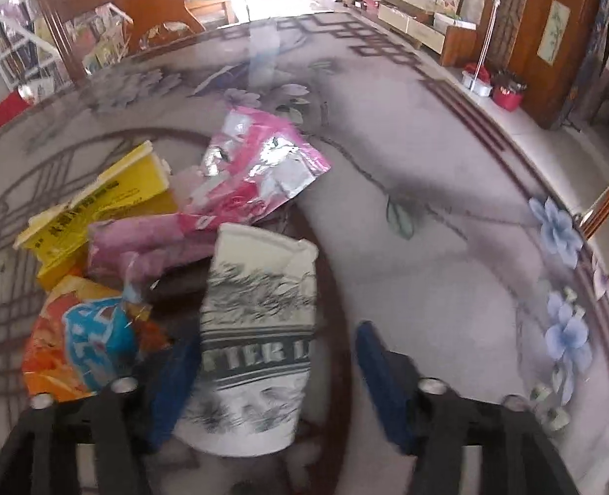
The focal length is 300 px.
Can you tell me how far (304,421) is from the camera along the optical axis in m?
0.13

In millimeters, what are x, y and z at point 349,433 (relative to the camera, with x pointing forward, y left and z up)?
(123, -23, -87)

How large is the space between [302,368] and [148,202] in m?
0.13

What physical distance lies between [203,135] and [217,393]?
20.6 cm

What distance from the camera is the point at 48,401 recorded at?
0.05 meters

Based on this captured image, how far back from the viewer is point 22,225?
0.19 metres

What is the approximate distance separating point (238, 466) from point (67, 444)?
88 millimetres

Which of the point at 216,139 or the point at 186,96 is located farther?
the point at 186,96

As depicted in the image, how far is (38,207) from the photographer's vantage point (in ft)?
0.65

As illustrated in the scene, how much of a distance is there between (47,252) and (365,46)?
40.9 cm

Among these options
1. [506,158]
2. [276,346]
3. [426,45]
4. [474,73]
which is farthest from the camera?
[426,45]

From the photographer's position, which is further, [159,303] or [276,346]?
[159,303]

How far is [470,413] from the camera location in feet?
0.21

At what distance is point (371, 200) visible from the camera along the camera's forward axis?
0.19m

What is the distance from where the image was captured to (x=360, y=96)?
259mm

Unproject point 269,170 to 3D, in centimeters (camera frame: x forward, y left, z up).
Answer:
(17.5, 2.1, 4.6)

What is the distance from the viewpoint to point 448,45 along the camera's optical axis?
1.70m

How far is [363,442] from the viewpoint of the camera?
0.12 meters

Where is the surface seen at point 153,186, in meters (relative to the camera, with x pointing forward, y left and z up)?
(0.161, 0.089, 0.037)

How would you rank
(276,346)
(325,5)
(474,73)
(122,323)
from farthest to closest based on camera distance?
(325,5) > (474,73) > (276,346) > (122,323)

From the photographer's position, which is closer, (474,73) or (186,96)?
(186,96)

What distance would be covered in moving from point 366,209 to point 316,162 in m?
0.04

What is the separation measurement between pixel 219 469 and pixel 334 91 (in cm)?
30.5
